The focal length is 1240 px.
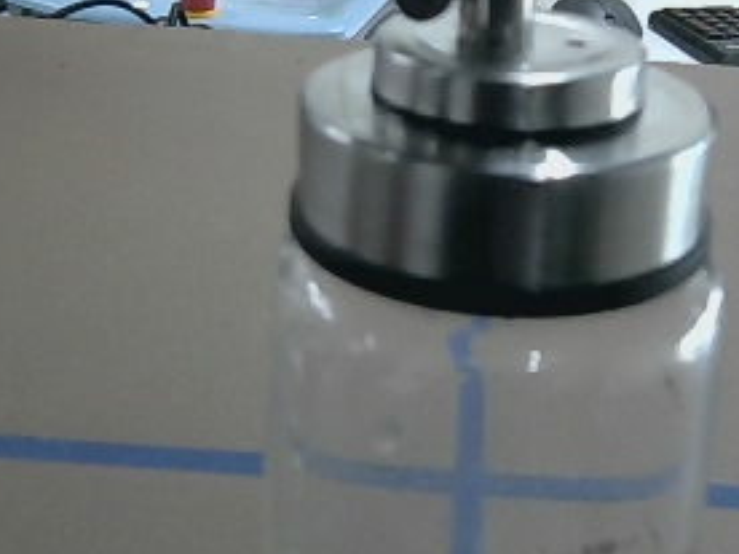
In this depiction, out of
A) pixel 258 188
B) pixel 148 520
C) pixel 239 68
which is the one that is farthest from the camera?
pixel 239 68

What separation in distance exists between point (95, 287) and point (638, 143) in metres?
0.331

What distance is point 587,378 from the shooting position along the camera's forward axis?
5.36 inches

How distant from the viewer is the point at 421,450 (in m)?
0.142

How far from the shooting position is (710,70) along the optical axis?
0.690 m

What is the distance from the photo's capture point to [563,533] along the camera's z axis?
0.474ft

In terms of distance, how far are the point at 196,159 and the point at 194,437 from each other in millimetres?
206

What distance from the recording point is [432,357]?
5.39 inches

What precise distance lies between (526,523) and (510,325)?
2.5cm

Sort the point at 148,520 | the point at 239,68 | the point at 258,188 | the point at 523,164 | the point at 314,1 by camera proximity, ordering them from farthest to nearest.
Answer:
1. the point at 314,1
2. the point at 239,68
3. the point at 258,188
4. the point at 148,520
5. the point at 523,164

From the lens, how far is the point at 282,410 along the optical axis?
0.156 metres

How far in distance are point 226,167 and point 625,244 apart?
41.7cm

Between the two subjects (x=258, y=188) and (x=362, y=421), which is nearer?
(x=362, y=421)

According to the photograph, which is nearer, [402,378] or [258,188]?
[402,378]

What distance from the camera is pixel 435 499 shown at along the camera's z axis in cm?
14.4

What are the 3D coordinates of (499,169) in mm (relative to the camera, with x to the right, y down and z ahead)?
(14, -11, 130)

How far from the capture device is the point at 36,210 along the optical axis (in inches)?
19.40

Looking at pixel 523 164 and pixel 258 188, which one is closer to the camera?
pixel 523 164

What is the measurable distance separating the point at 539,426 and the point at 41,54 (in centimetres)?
57.1

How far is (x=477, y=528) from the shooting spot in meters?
0.144

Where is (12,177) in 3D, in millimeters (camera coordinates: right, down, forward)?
(-148, -42, 520)

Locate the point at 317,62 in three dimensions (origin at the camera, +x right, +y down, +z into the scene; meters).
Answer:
(-0.028, -0.117, 0.669)

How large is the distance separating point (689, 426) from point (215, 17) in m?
0.866
